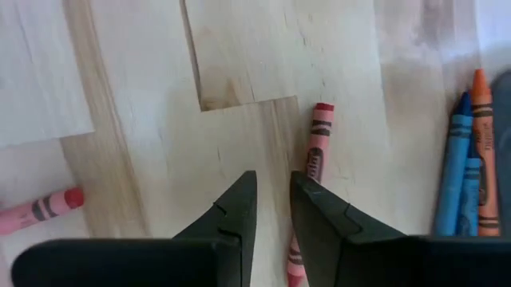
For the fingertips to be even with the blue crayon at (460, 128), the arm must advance 2.7cm.
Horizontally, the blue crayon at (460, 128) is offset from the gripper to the right.
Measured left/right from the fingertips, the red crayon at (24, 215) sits 9.8cm to the left.
